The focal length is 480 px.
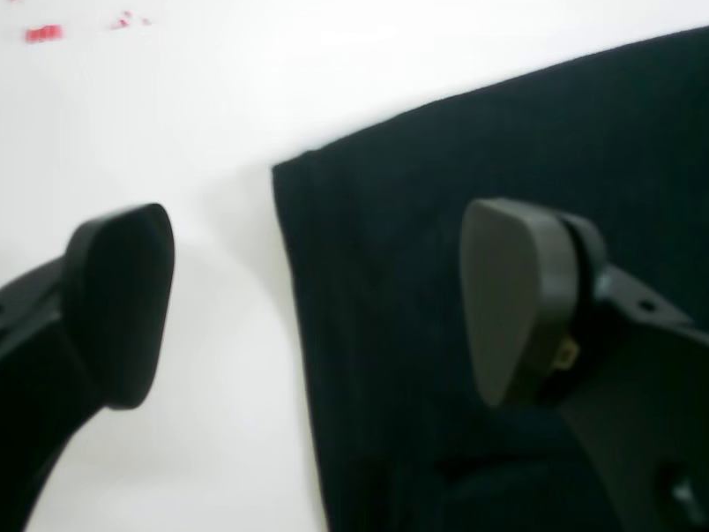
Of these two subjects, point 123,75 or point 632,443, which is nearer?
point 632,443

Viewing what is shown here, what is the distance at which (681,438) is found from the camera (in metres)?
0.06

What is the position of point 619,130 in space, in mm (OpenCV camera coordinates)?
(105, -54, 195)

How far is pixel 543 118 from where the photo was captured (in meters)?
0.20

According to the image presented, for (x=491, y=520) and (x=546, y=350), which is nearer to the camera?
(x=546, y=350)

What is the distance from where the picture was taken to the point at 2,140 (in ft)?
0.73

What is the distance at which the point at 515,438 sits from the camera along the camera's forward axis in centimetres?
18.3

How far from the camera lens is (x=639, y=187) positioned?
19.6 cm

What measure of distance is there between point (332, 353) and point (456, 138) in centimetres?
10.1

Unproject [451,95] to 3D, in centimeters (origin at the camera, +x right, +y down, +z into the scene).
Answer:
(4.0, -7.0, 20.0)

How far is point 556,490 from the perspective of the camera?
179 millimetres

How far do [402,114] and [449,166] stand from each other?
0.03 m

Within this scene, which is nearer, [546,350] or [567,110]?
[546,350]

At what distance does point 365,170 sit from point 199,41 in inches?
3.90

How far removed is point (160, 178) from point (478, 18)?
153mm

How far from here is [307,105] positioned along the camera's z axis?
0.20 metres

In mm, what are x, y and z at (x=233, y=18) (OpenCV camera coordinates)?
(-55, -112, 213)

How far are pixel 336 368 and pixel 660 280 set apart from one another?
13.0 cm

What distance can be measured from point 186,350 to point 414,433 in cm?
10.0

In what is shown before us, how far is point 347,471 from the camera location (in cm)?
18.9

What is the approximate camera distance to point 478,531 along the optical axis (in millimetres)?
183
